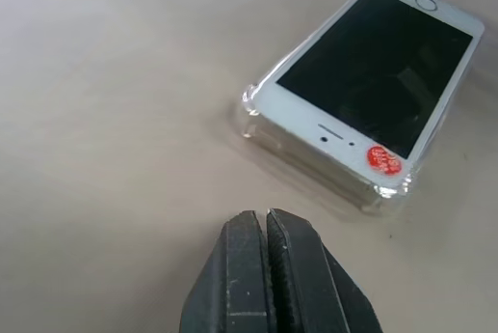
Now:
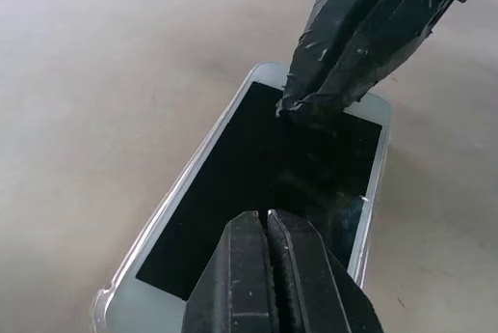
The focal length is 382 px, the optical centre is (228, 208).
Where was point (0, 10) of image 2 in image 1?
out of view
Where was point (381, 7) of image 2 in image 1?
out of view
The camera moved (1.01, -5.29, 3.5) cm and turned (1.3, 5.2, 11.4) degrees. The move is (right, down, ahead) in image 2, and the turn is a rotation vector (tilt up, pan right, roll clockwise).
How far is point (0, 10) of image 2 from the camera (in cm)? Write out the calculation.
Match in image 1: out of view, so can't triangulate
Depth by eye ≈ 17.3 cm
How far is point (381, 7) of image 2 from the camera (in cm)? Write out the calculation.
Match in image 1: out of view, so can't triangulate
Depth by eye ≈ 10.7 cm
